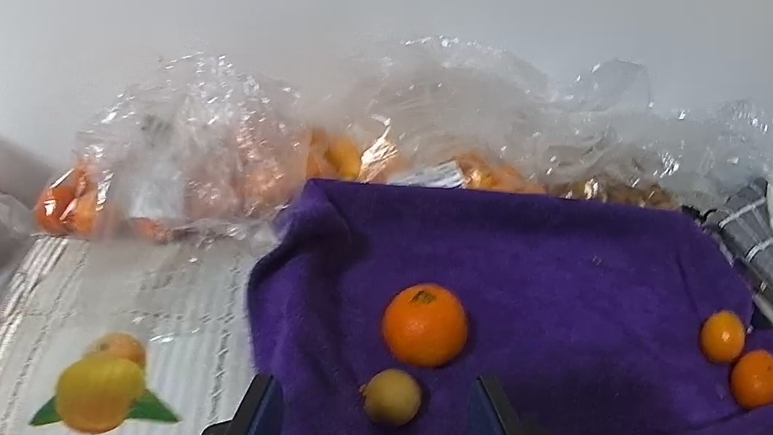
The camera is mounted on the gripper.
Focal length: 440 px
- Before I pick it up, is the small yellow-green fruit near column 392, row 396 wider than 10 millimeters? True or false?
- true
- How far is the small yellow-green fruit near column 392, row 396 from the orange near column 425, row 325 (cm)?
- I get 3.8 centimeters.
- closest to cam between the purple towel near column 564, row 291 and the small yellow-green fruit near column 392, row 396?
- It's the small yellow-green fruit.
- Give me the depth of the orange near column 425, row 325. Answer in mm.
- Estimated at 208 millimeters.
